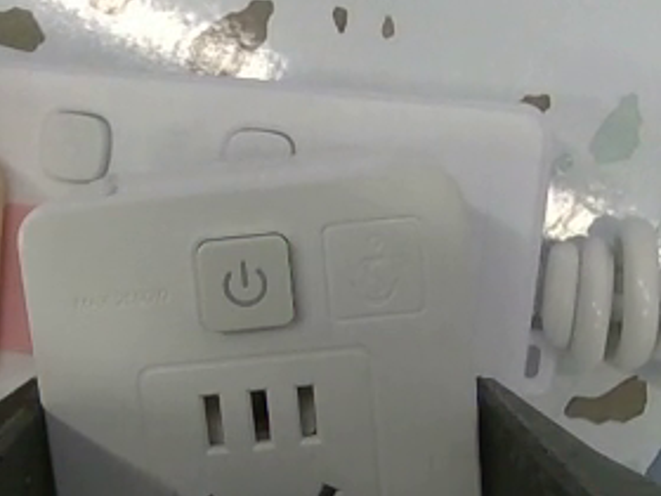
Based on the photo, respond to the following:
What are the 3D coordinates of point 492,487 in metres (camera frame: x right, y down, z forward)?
(0.022, 0.033, 0.128)

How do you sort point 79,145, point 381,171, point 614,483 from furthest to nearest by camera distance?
point 79,145 → point 381,171 → point 614,483

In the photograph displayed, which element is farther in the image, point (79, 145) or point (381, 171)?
point (79, 145)

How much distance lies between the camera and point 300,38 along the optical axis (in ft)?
0.753

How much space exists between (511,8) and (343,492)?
139 millimetres

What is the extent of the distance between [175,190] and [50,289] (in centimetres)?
2.1

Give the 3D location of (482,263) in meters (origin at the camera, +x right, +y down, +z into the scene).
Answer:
(0.031, 0.003, 0.195)

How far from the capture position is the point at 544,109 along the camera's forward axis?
0.223m

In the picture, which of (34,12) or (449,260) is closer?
(449,260)

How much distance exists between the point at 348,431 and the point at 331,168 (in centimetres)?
3.4

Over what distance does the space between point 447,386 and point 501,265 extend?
0.076 metres

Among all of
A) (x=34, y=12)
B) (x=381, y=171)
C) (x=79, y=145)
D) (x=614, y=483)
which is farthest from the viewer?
(x=34, y=12)

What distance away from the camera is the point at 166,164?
0.204 metres

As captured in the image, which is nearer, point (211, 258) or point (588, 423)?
point (211, 258)

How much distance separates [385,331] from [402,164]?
0.022 metres

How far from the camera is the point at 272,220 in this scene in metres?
0.118

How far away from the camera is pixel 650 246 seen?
0.642 ft

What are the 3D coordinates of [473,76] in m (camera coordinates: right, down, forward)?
(0.034, -0.041, 0.225)

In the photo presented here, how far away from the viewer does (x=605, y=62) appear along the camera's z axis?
0.221 meters

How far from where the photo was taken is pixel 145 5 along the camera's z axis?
9.21 inches

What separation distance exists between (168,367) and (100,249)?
0.058ft

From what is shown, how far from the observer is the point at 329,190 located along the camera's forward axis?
0.389 ft

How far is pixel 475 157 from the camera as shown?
7.69 inches
